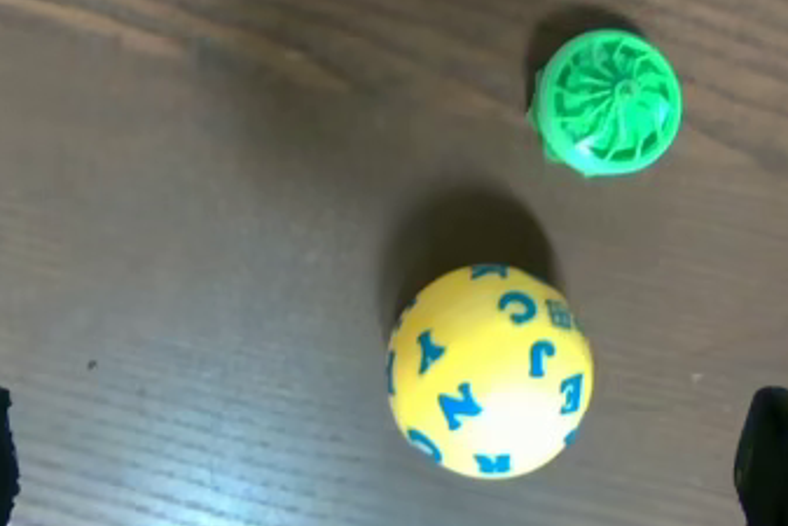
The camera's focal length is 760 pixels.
**If this photo were placed immediately to the left of another photo, would the green disc toy at pixel (606, 104) be closer to the join than to this photo's outer edge?
A: yes
B: no**
A

**If the image were flipped horizontally, which would be further left, the green disc toy at pixel (606, 104) or the yellow ball at pixel (487, 356)?
A: the yellow ball
B: the green disc toy**
B

